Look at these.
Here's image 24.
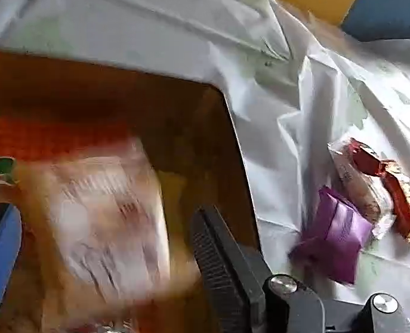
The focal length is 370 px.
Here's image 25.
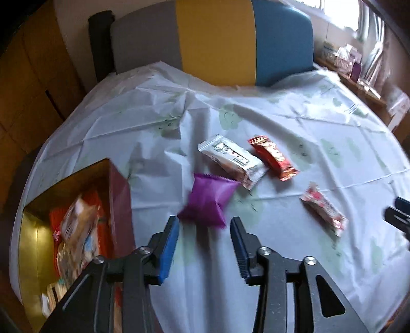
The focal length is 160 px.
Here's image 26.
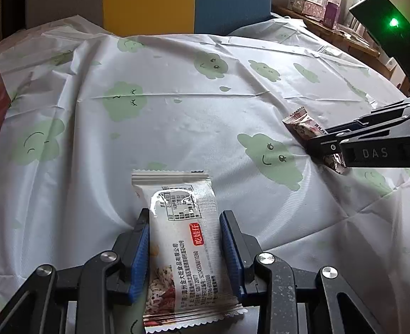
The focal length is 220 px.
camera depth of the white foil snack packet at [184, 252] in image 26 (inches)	3.9
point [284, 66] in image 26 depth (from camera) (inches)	12.8
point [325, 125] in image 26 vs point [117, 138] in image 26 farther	point [325, 125] in image 26
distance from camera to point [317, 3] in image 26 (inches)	32.5
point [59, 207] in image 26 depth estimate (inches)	4.7
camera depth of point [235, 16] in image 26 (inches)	30.6
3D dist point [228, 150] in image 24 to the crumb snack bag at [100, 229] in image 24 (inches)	3.2
